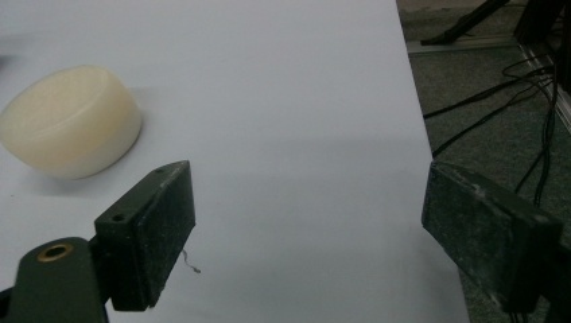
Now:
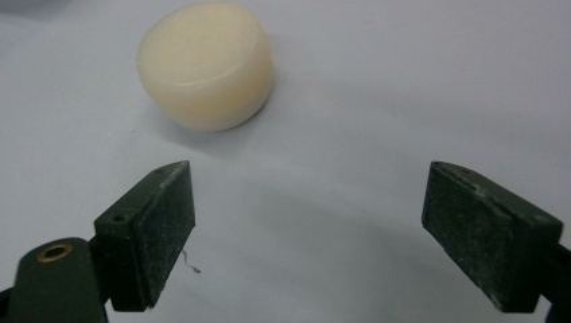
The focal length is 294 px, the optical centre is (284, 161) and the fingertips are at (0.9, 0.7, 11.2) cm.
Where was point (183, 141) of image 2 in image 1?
[59, 192]
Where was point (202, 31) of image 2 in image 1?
[58, 90]
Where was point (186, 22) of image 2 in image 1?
[45, 86]
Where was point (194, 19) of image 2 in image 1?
[53, 82]
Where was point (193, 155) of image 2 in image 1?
[68, 201]
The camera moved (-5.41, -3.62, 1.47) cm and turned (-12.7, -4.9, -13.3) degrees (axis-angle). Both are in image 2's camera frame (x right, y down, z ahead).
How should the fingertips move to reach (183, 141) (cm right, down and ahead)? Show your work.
Same point in image 1: (59, 192)
Lens distortion: small
Without the rotation = (59, 192) rotated by (12.7, 4.9, 13.3) degrees = (99, 79)
Parallax in x = 99 − 183 = -84 px
Pixels from centre = 99 − 284 = -185 px
Depth = (focal length × move right − pixels from centre × move ahead) / parallax = (294 × (-5.41) − (-185) × 1.47) / (-84) = (-1590.54 − (-271.95)) / (-84) = -1318.59 / (-84) = 15.7 cm
Right of the camera = (x − centre x) × depth / focal length = (183 − 284) × 15.7 / 294 = -5.4 cm
Down from the camera = (y − centre y) × depth / focal length = (141 − 161) × 15.7 / 294 = -1.1 cm
Offset = (right, down, depth) − fingertips = (-5.4, -1.1, 15.7) − (0.9, 0.7, 11.2) = (-6.3, -1.8, 4.5) cm
Between the fingers? no
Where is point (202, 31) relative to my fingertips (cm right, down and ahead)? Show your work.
Same point in image 1: (58, 90)
Lens distortion: small
Without the rotation = (58, 90) rotated by (12.7, 4.9, 13.3) degrees = (106, -28)
Parallax in x = 106 − 202 = -96 px
Pixels from centre = 106 − 284 = -178 px
Depth = (focal length × move right − pixels from centre × move ahead) / parallax = (294 × (-5.41) − (-178) × 1.47) / (-96) = (-1590.54 − (-261.66)) / (-96) = -1328.88 / (-96) = 13.8 cm
Right of the camera = (x − centre x) × depth / focal length = (202 − 284) × 13.8 / 294 = -3.8 cm
Down from the camera = (y − centre y) × depth / focal length = (31 − 161) × 13.8 / 294 = -6.1 cm
Offset = (right, down, depth) − fingertips = (-3.8, -6.1, 13.8) − (0.9, 0.7, 11.2) = (-4.7, -6.8, 2.6) cm
Between the fingers? no
